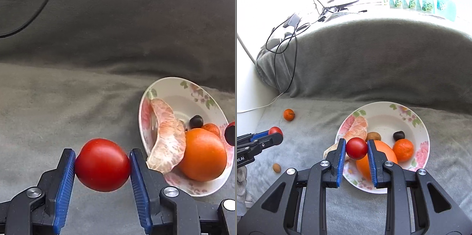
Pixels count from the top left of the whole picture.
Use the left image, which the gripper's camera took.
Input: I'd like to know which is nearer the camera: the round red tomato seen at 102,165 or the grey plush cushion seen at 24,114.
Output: round red tomato
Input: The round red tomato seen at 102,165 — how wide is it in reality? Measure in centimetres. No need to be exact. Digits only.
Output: 3
